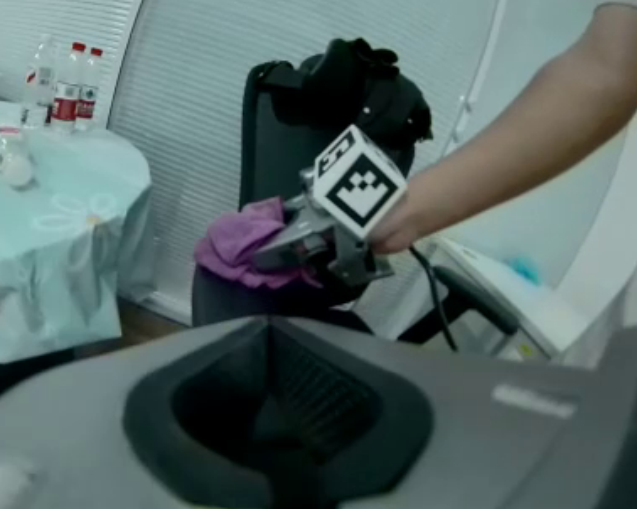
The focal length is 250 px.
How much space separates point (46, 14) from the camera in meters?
0.307

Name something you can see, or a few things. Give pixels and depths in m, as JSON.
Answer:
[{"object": "cloth", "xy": [243, 240], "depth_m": 0.267}]

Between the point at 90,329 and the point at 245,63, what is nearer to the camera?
the point at 90,329

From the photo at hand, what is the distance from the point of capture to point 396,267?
40.39 inches

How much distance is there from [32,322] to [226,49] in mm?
799

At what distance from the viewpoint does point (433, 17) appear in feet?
1.930

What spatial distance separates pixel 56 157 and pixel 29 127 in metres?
0.202

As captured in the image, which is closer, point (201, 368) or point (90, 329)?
point (201, 368)

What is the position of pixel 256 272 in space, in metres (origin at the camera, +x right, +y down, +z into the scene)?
(-0.069, 0.022, 0.288)

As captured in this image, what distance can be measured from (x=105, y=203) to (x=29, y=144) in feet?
0.903

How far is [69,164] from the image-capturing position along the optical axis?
300mm

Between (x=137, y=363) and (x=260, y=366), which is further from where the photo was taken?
(x=260, y=366)

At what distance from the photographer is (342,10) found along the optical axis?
1.804ft

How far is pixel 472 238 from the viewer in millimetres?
1014

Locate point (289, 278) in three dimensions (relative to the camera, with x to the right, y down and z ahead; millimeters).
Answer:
(-33, 29, 297)

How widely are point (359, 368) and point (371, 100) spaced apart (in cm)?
60.0

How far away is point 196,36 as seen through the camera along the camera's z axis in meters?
0.516

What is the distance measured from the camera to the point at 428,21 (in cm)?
59.3
